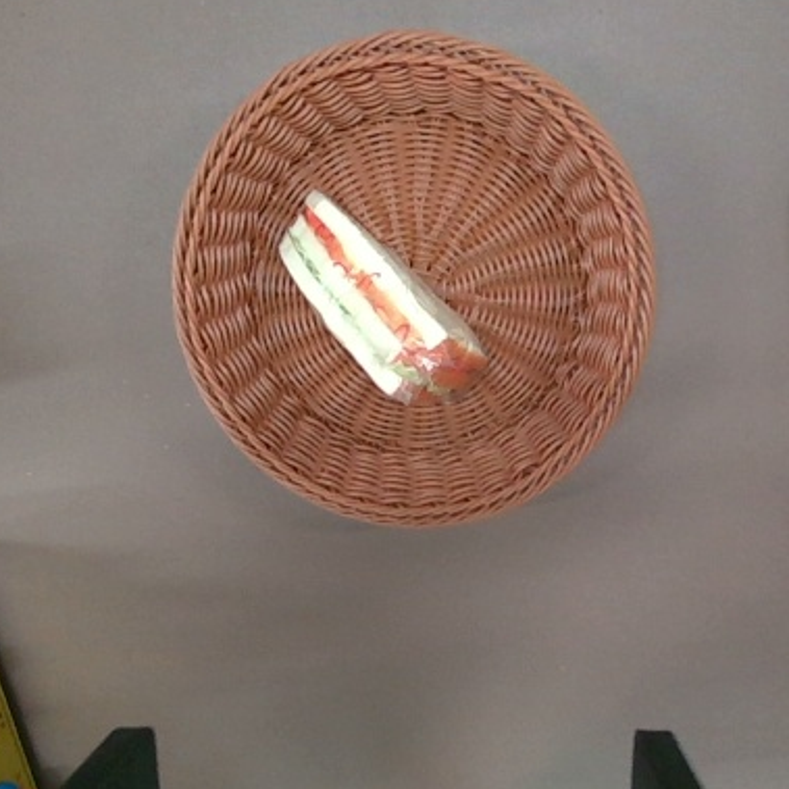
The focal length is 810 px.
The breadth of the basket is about 290 mm.
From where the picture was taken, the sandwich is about 445 mm away.
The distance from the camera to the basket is 528 mm.
